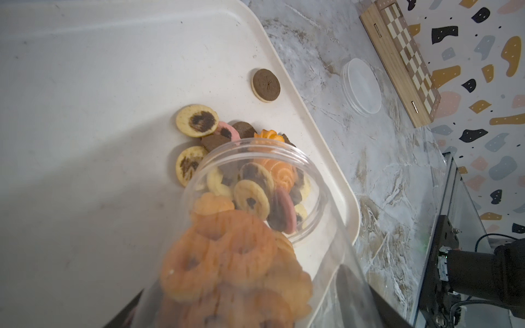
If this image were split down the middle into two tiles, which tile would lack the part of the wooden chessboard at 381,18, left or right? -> Left.
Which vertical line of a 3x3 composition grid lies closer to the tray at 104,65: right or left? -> Left.
